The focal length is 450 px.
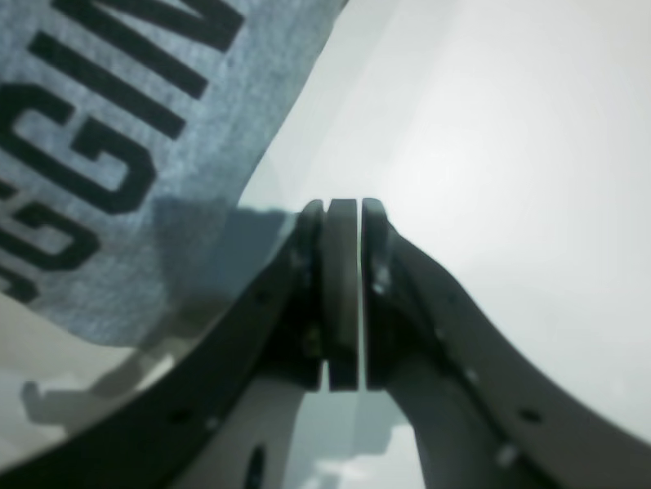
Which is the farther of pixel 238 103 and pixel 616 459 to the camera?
pixel 238 103

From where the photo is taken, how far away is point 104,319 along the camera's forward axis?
128 millimetres

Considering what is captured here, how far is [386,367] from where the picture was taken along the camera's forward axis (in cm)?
9.0

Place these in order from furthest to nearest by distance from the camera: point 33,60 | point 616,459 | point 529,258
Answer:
point 529,258
point 33,60
point 616,459

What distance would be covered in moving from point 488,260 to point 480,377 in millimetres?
89

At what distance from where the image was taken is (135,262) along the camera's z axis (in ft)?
0.395

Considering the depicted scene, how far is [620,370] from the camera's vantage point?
0.470 ft

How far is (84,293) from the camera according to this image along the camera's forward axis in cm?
12.2

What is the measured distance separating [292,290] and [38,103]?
7.0 centimetres

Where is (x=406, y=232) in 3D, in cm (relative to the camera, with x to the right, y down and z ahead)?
(2.7, -0.4, 14.6)

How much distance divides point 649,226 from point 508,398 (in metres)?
0.118

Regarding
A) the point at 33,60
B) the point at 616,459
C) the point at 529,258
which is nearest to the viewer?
the point at 616,459

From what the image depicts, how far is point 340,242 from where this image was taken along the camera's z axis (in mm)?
93

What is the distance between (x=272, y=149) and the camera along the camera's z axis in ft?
0.482

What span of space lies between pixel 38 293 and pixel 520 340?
14.1 centimetres

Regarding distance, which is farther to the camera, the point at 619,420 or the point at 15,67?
the point at 619,420

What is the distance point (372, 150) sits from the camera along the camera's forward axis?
14.3 centimetres

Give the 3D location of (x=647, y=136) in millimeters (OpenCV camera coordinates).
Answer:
(104, -35, 134)

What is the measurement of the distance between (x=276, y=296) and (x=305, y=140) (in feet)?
0.249

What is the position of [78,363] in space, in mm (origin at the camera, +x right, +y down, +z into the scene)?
(-84, 41, 164)

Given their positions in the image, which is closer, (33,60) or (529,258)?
(33,60)

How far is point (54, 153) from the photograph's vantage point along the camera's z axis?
0.352ft

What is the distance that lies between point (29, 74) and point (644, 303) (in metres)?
0.183
